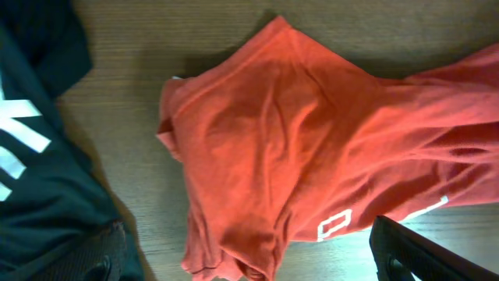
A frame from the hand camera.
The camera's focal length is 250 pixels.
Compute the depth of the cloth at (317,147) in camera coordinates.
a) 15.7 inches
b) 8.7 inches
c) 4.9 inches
b)

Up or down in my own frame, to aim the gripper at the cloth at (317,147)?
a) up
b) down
b)

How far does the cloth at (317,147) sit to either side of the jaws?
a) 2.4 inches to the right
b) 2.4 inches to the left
a)

